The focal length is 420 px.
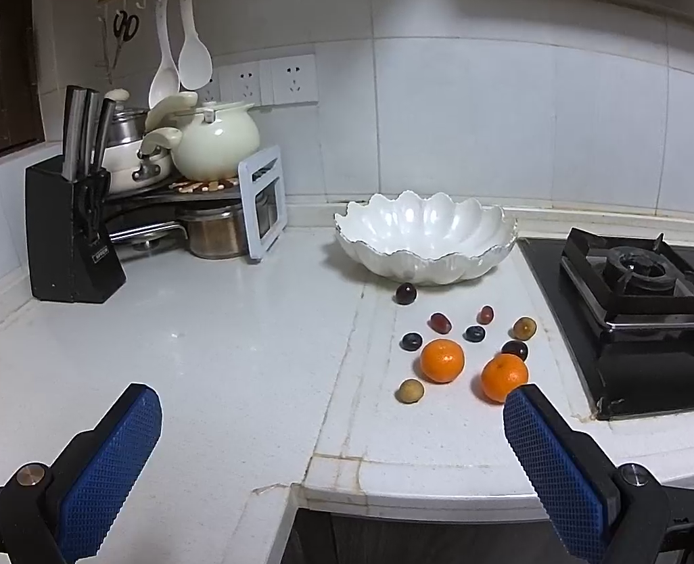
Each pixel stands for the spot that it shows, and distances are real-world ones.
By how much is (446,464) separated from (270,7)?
766 mm

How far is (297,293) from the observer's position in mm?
581

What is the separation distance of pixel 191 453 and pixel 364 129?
0.616 meters

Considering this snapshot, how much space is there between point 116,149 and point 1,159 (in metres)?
0.238

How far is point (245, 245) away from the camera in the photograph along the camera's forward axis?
69.8cm

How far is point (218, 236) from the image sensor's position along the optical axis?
0.676m

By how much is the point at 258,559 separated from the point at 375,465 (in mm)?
123

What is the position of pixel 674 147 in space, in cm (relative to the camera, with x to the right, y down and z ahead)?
(67.3, -26.5, 62.2)

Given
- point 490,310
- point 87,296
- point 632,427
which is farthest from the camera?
point 87,296

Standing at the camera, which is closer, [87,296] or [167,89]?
[87,296]

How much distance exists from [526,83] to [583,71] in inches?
4.74

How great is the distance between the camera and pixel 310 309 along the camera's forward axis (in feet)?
1.777

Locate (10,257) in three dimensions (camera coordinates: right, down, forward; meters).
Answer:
(-0.604, -0.039, 0.568)

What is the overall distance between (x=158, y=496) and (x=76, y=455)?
0.269 meters

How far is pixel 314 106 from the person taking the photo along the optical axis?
0.723 meters

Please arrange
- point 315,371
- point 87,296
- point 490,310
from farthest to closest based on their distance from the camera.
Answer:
point 87,296, point 490,310, point 315,371

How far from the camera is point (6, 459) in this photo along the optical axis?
0.285 m

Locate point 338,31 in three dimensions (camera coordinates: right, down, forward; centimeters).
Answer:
(-1.2, -44.8, 64.9)

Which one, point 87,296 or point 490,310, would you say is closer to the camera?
point 490,310

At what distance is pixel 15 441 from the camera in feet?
1.012

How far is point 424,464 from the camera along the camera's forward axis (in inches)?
12.37

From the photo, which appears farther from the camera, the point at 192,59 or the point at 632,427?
the point at 192,59

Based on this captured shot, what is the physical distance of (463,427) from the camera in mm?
348
